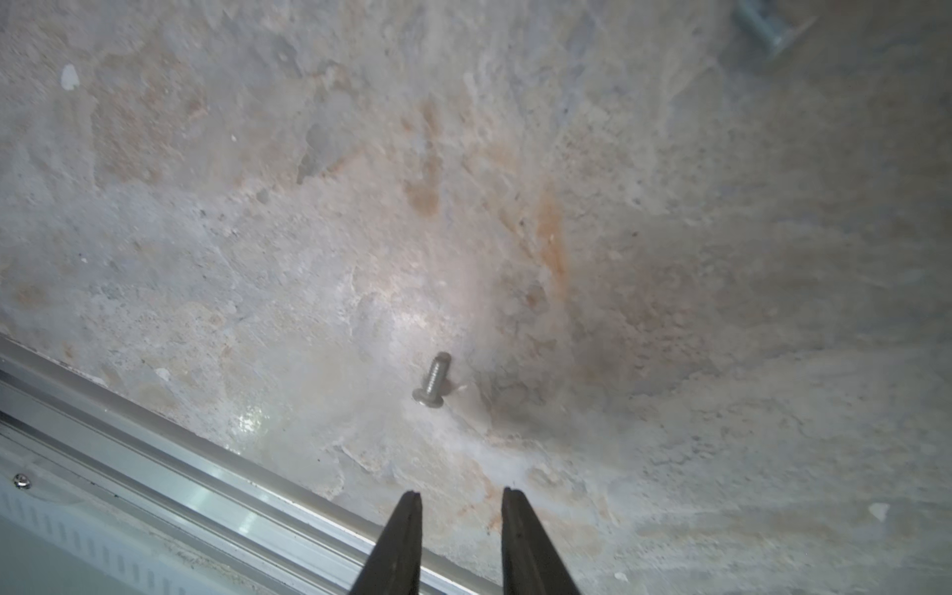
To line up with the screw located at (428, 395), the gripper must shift left.
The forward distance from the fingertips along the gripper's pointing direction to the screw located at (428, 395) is 39 millimeters.
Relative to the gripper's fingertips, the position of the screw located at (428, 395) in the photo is higher.
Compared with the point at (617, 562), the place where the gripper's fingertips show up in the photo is higher.
